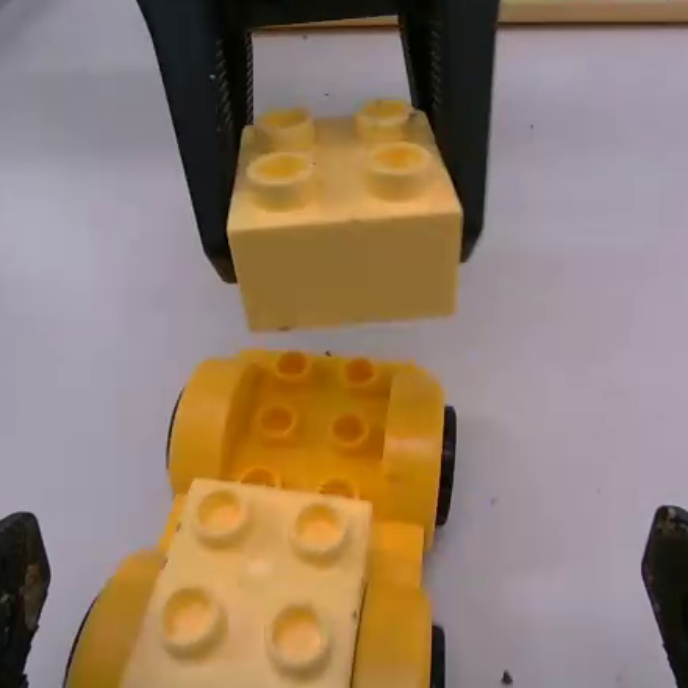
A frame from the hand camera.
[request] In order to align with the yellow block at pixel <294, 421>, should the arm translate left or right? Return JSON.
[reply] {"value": "left"}
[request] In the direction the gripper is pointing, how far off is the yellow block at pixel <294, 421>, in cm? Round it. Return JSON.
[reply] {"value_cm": 4}
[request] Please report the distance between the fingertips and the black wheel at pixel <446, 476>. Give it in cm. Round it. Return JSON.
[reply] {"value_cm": 4}
